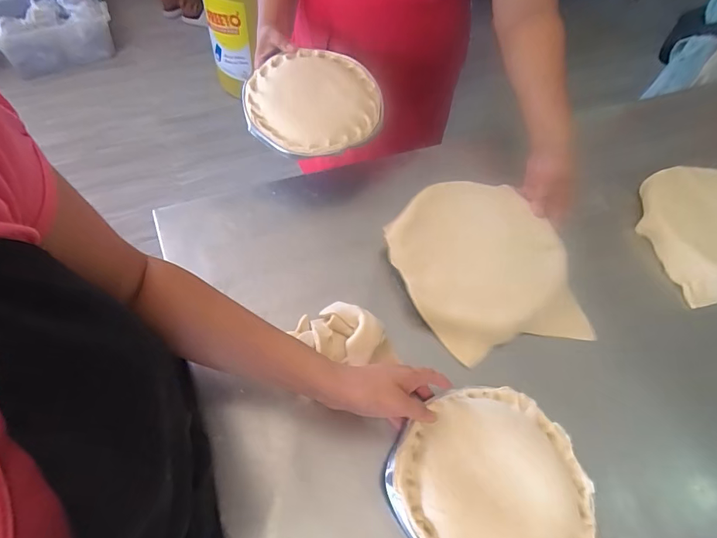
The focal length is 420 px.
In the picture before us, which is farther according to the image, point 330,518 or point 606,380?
point 606,380

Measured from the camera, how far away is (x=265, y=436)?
430 millimetres

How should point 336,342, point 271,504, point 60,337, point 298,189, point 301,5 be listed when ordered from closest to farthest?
point 60,337 < point 271,504 < point 336,342 < point 298,189 < point 301,5

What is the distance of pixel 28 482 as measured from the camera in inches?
5.98

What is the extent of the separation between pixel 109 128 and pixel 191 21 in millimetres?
759

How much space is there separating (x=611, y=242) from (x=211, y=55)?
2.008m

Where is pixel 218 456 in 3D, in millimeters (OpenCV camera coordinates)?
(-143, 189, 407)

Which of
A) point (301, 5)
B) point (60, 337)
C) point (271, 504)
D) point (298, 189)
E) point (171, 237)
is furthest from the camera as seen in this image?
point (301, 5)

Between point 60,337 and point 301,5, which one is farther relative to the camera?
point 301,5

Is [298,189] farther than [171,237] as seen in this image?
Yes

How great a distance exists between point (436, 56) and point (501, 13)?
116 millimetres

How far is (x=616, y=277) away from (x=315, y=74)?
51.0 centimetres

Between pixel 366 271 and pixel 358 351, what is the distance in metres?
0.131

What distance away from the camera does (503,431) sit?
1.452ft

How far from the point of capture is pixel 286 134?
0.563m

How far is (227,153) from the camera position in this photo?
1712 millimetres

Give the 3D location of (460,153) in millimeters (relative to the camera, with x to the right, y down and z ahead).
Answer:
(152, -176, 656)

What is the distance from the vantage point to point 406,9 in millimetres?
675

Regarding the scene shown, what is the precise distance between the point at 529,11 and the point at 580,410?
588 millimetres

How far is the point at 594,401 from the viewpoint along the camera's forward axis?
52.5cm

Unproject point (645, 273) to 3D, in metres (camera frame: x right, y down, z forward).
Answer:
(0.400, 0.007, 0.626)

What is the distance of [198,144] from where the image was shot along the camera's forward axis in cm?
178.2

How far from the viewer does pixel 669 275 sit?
62.9cm
